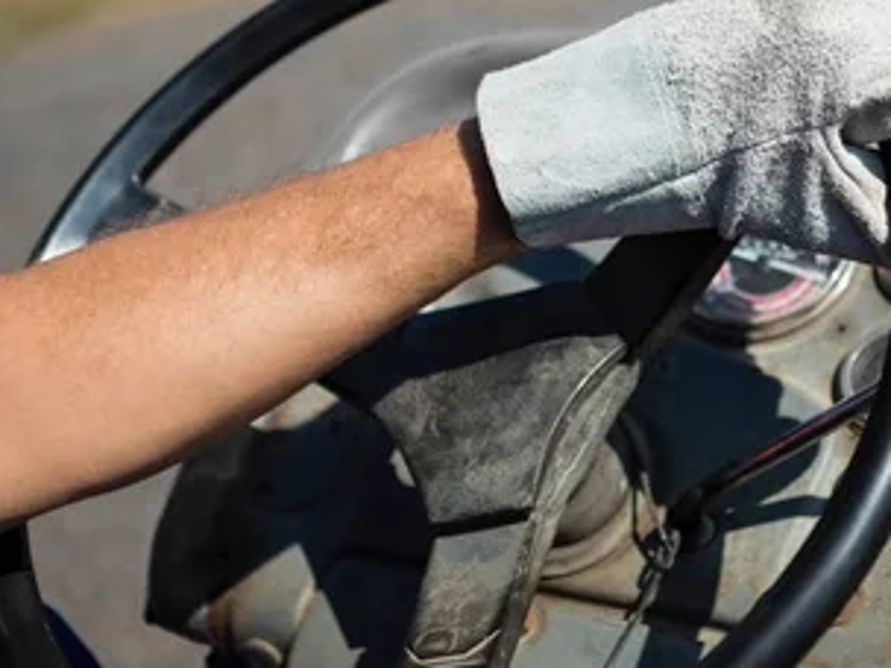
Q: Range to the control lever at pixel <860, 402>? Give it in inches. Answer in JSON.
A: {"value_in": 45.6}
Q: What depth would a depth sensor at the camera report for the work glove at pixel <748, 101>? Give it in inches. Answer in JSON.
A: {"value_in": 42.0}
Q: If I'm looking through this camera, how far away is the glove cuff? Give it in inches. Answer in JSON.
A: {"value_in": 42.9}
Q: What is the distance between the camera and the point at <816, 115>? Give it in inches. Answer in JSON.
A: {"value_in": 41.7}
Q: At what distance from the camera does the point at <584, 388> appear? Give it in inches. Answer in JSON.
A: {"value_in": 46.0}
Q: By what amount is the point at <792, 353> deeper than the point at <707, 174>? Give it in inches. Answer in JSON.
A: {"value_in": 9.7}
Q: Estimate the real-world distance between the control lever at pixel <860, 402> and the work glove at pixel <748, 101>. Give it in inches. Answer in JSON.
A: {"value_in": 6.3}
